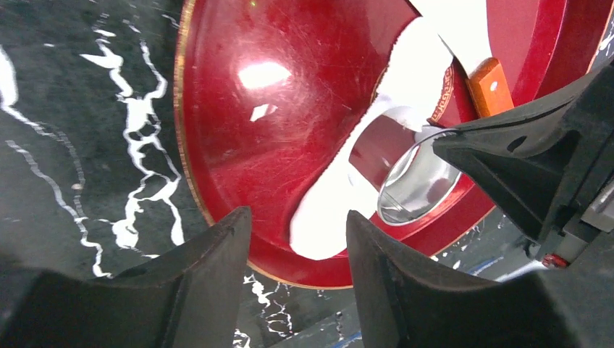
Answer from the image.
[request] If the gripper moved sideways into the wooden handle, which side of the gripper, left or right, would trail behind the contact, as the camera sees it?
A: left B: right
[reply] A
[request] To push the wooden handle away from the gripper, which side of it should your hand go on, right or left, as seen from the camera?
A: right B: left
[reply] B
